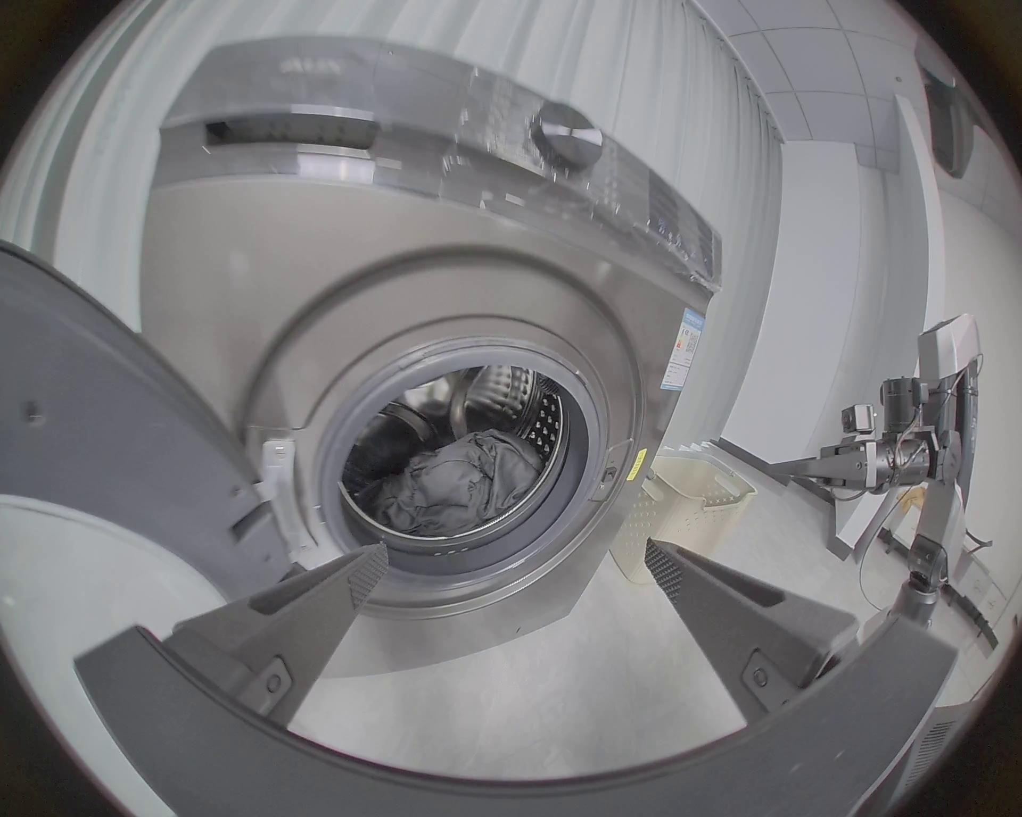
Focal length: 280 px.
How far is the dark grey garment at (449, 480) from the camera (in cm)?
44.8
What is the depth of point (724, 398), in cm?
178.7
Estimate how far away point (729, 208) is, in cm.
105.0
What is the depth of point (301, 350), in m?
0.164
